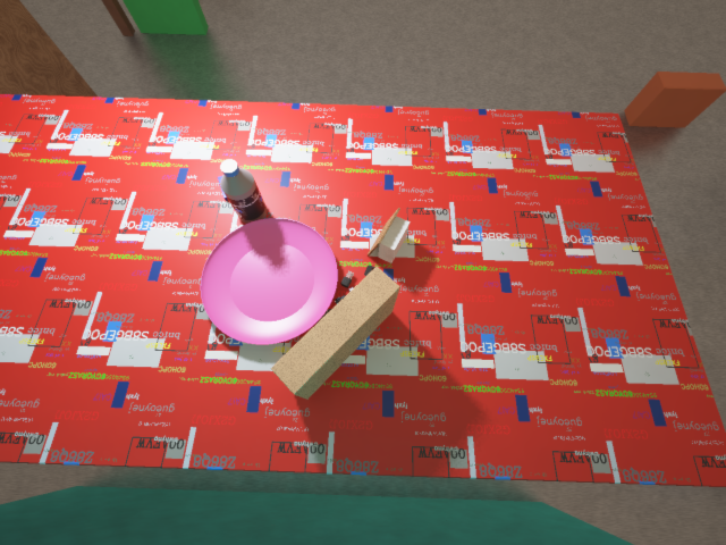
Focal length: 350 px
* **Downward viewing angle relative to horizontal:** 67°
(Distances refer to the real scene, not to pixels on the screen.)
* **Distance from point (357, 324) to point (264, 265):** 0.286 meters
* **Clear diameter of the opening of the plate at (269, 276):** 0.264 meters
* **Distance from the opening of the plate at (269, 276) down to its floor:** 0.024 meters
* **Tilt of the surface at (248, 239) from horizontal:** 21°
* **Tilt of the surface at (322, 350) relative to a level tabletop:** 0°
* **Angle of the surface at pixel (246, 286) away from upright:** 90°
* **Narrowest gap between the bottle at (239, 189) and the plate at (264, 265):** 0.011 meters
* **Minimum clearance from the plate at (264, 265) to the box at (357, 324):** 0.033 meters
